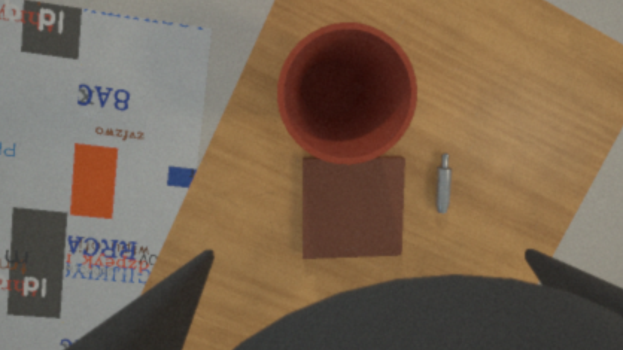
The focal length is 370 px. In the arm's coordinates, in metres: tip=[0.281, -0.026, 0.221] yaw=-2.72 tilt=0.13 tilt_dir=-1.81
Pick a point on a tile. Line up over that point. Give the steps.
Tile: pixel (352, 207)
Going straight down, the gripper lands at: (326, 156)
Gap right in the picture ≈ 0.018 m
Gap up in the picture ≈ -0.036 m
Picture right, in the arm's axes = (cos(yaw), sin(yaw)) = (cos(-2.72), sin(-2.72)) = (-0.912, -0.409)
Picture up, in the arm's axes = (-sin(yaw), cos(yaw)) = (0.409, -0.912)
Move = gap right × picture right + gap up × picture up = 0.018 × (-0.912, -0.409) + (-0.036) × (0.409, -0.912) = (-0.031, 0.025) m
Goal = tip + move = (0.281, -0.026) + (-0.031, 0.025) = (0.250, -0.001) m
Length of the move = √((-0.031)² + 0.025²) = 0.040 m
Lined up to begin with (within 0.02 m)? 0.040 ≥ 0.02, so no
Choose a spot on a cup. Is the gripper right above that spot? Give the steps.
Cup: pixel (346, 93)
Going straight down, the gripper lands at: (326, 156)
Gap right in the picture ≈ 0.013 m
Gap up in the picture ≈ 0.044 m
Picture right, in the arm's axes = (cos(yaw), sin(yaw)) = (cos(-2.72), sin(-2.72)) = (-0.912, -0.409)
Picture up, in the arm's axes = (-sin(yaw), cos(yaw)) = (0.409, -0.912)
Move = gap right × picture right + gap up × picture up = 0.013 × (-0.912, -0.409) + 0.044 × (0.409, -0.912) = (0.006, -0.045) m
Goal = tip + move = (0.281, -0.026) + (0.006, -0.045) = (0.287, -0.071) m
Length of the move = √(0.006² + (-0.045)²) = 0.045 m
Lined up (within 0.02 m)? 0.045 ≥ 0.02, so no
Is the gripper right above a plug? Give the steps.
Plug: pixel (443, 185)
Going straight down, the gripper lands at: (326, 156)
Gap right in the picture ≈ 0.084 m
Gap up in the picture ≈ -0.021 m
Picture right, in the arm's axes = (cos(yaw), sin(yaw)) = (cos(-2.72), sin(-2.72)) = (-0.912, -0.409)
Picture up, in the arm's axes = (-sin(yaw), cos(yaw)) = (0.409, -0.912)
Move = gap right × picture right + gap up × picture up = 0.084 × (-0.912, -0.409) + (-0.021) × (0.409, -0.912) = (-0.085, -0.015) m
Goal = tip + move = (0.281, -0.026) + (-0.085, -0.015) = (0.196, -0.041) m
Length of the move = √((-0.085)² + (-0.015)²) = 0.086 m
Lined up (within 0.02 m)? 0.086 ≥ 0.02, so no
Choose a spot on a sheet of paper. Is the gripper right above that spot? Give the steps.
Sheet of paper: pixel (36, 182)
Going straight down, the gripper lands at: (326, 156)
Gap right in the picture ≈ -0.198 m
Gap up in the picture ≈ -0.015 m
Picture right, in the arm's axes = (cos(yaw), sin(yaw)) = (cos(-2.72), sin(-2.72)) = (-0.912, -0.409)
Picture up, in the arm's axes = (-sin(yaw), cos(yaw)) = (0.409, -0.912)
Move = gap right × picture right + gap up × picture up = -0.198 × (-0.912, -0.409) + (-0.015) × (0.409, -0.912) = (0.174, 0.095) m
Goal = tip + move = (0.281, -0.026) + (0.174, 0.095) = (0.455, 0.069) m
Length of the move = √(0.174² + 0.095²) = 0.198 m
Lined up (within 0.02 m)? 0.198 ≥ 0.02, so no
